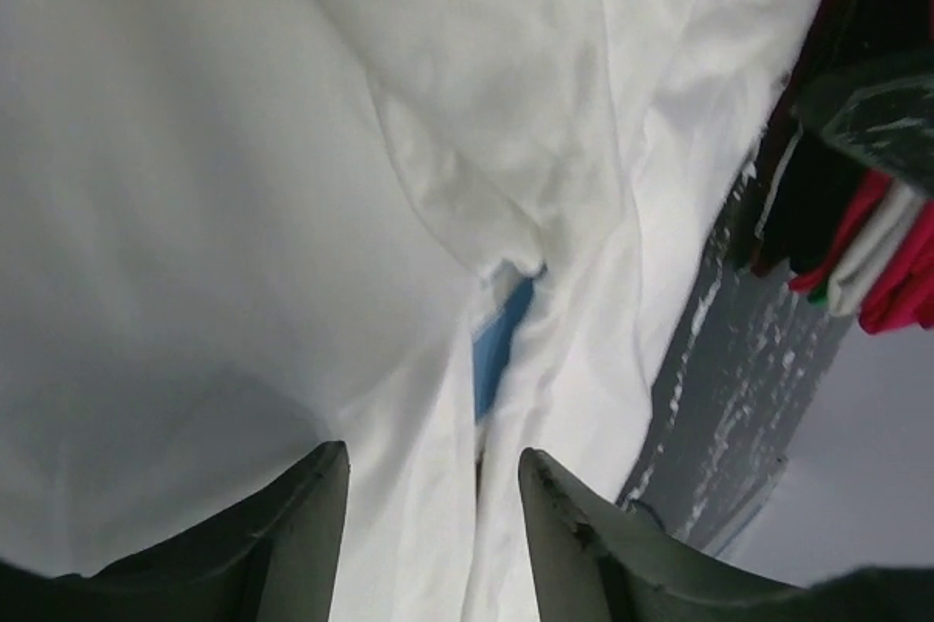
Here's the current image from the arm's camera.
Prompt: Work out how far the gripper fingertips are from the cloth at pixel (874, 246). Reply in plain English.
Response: Close to 0.287 m.

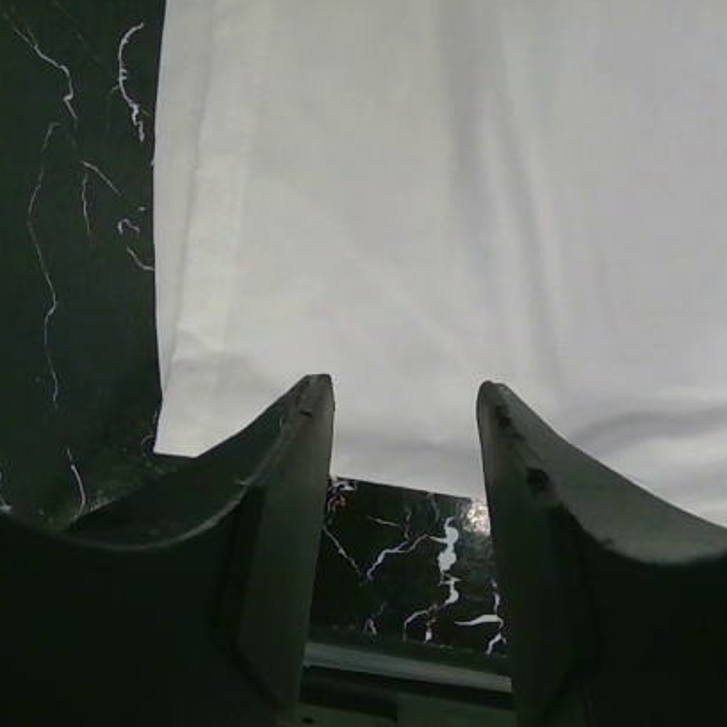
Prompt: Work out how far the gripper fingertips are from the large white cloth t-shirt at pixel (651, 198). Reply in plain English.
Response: Close to 0.143 m.

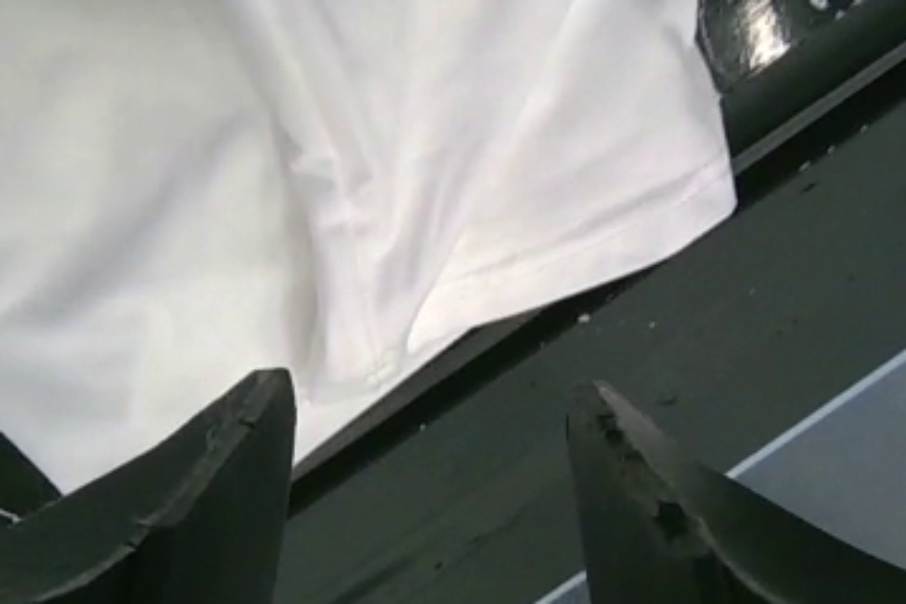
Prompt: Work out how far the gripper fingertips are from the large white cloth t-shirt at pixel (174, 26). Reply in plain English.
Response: Close to 0.109 m.

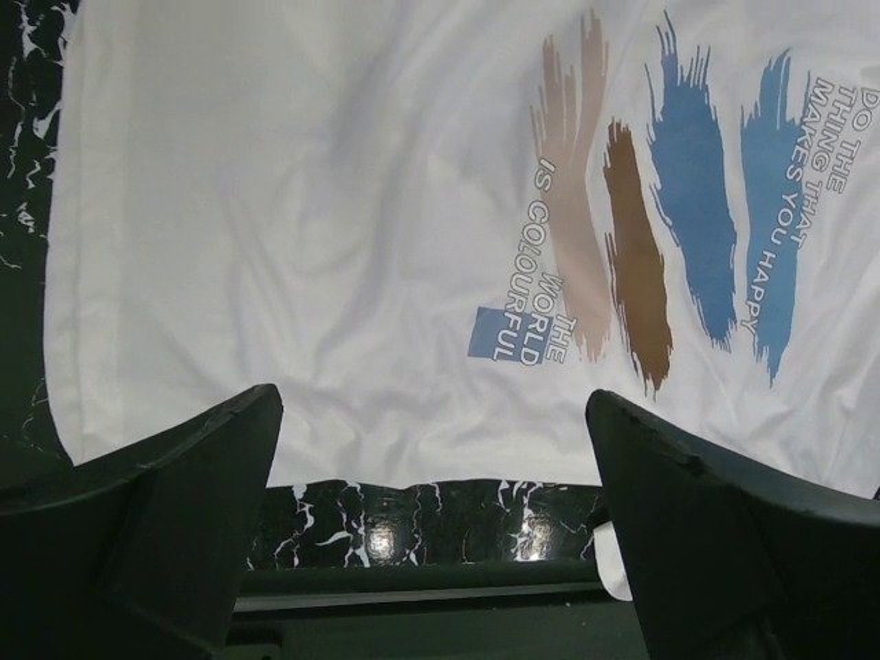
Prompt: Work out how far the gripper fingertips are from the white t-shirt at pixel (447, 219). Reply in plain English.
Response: Close to 0.169 m.

